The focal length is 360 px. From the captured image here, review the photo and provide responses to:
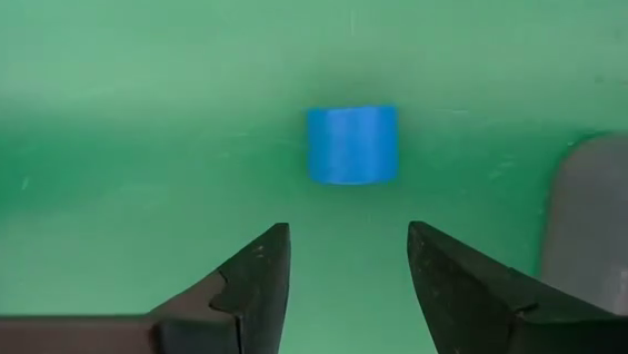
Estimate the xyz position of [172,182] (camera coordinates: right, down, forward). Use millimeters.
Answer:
(-62, 2, 157)

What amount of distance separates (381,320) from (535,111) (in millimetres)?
115

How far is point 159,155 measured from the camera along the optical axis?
15.4cm

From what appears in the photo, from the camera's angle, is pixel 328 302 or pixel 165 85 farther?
pixel 328 302

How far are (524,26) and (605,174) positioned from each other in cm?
6.5

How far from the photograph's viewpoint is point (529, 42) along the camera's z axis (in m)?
0.145

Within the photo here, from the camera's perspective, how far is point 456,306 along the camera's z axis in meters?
0.076

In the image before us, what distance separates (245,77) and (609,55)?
149mm

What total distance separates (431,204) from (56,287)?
7.01 inches

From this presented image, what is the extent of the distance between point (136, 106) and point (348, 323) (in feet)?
0.449

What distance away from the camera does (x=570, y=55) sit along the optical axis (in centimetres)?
14.5

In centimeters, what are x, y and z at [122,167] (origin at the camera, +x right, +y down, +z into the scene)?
(-8.3, -0.4, 15.5)

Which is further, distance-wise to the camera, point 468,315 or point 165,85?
point 165,85

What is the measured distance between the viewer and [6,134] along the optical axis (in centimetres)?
15.2

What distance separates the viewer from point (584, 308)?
0.190ft

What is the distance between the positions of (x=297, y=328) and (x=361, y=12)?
144 millimetres

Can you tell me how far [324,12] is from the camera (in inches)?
5.60

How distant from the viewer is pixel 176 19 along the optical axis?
14.2 centimetres

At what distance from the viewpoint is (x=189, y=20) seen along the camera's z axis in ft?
0.468

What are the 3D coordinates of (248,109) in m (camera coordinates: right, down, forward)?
(-0.027, -0.028, 0.150)
